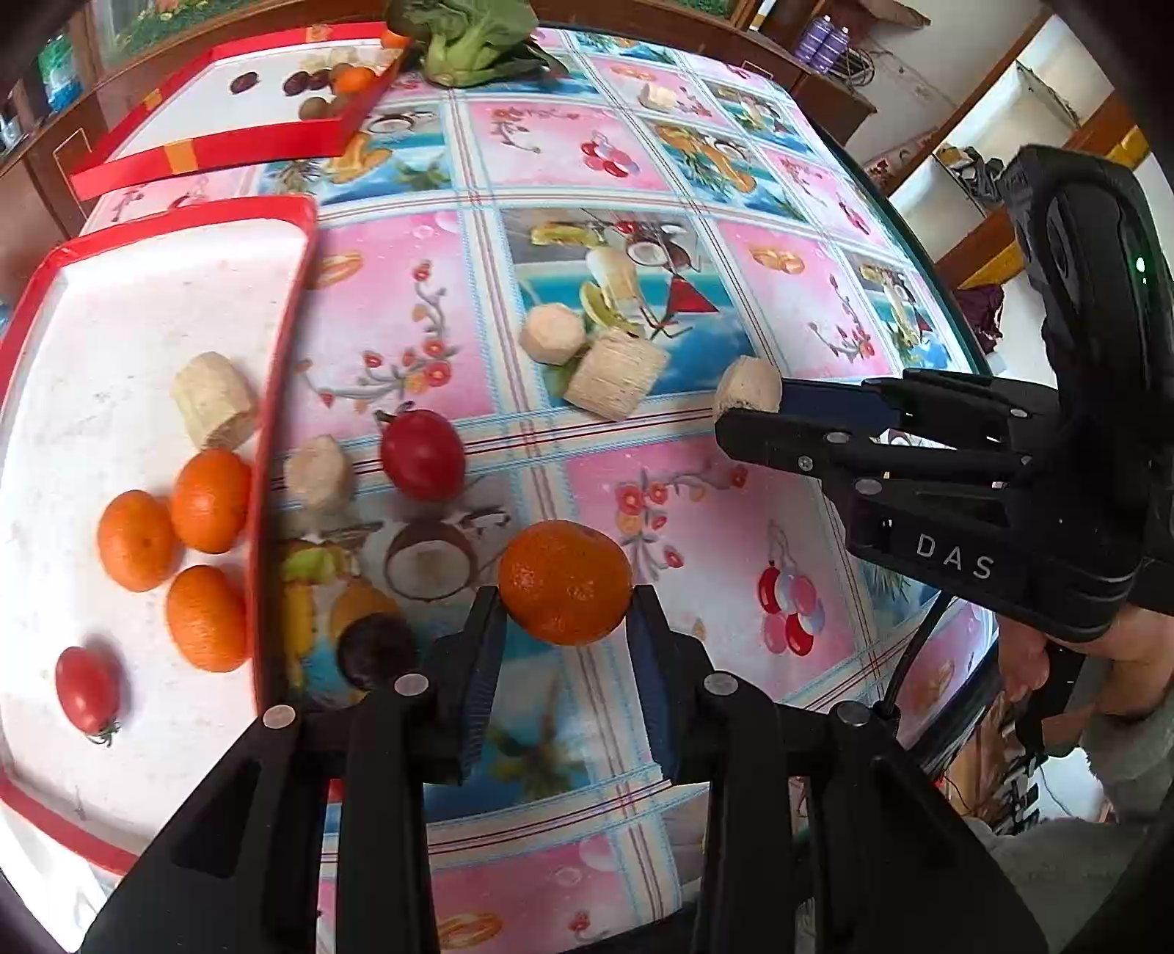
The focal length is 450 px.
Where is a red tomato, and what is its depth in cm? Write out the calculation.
Pixel: (422, 452)
Endpoints: (423, 409), (423, 500)
Size in pixels = 500 - 409 = 91 px
Physical size ≈ 3.1 cm
Distance from the camera = focal length · physical size / size in pixels = 450 · 3.1 / 91 = 15.3 cm
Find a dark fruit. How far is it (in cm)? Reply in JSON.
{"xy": [376, 647], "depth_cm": 12.4}
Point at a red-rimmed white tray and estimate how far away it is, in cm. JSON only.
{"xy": [226, 256], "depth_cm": 16.5}
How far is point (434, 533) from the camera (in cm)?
16.1
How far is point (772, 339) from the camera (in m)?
0.23
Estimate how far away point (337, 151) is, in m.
0.20
